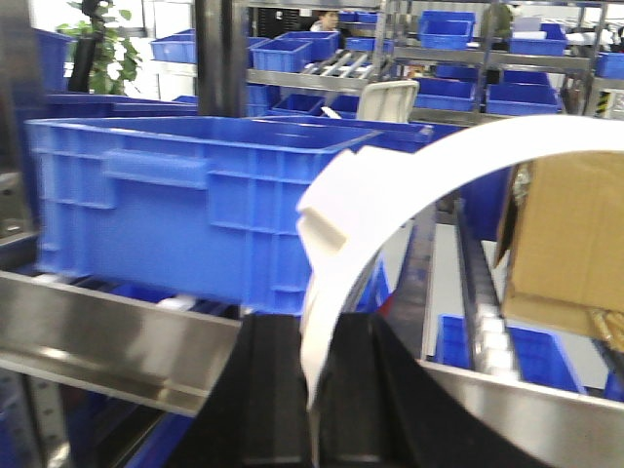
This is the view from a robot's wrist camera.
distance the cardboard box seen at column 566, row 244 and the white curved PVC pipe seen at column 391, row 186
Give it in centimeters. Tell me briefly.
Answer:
roughly 43.1 centimetres
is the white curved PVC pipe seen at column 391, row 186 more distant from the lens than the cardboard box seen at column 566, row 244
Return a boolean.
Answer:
false
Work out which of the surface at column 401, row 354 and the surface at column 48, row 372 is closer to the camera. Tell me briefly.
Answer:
the surface at column 401, row 354
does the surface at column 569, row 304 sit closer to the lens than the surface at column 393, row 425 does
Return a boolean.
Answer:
false
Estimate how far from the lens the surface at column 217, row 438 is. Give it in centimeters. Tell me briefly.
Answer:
It's 7.3 centimetres away.
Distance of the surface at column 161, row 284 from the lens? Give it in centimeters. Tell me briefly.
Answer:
The surface at column 161, row 284 sits about 50.5 centimetres away.
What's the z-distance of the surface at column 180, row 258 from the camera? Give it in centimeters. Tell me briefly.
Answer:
I'd say 49.4 centimetres.
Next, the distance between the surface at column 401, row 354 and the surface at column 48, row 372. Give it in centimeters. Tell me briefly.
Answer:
I get 49.9 centimetres.
